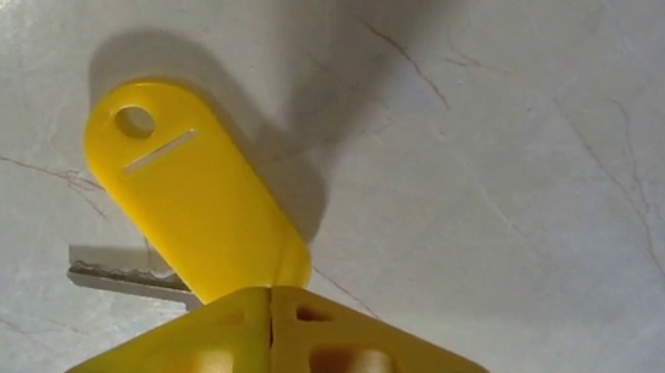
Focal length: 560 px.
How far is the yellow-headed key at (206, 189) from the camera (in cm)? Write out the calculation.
Actual span: about 2.1 cm
Edge pixels: (144, 234), (248, 160)
Apparent span = sqrt((248 - 144)^2 + (234 - 160)^2) = 128 px
Distance = focal length * actual span / apparent span = 560 * 2.1 / 128 = 9.2 cm
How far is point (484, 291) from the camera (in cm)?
10.2
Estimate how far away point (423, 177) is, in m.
0.091
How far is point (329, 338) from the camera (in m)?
0.073
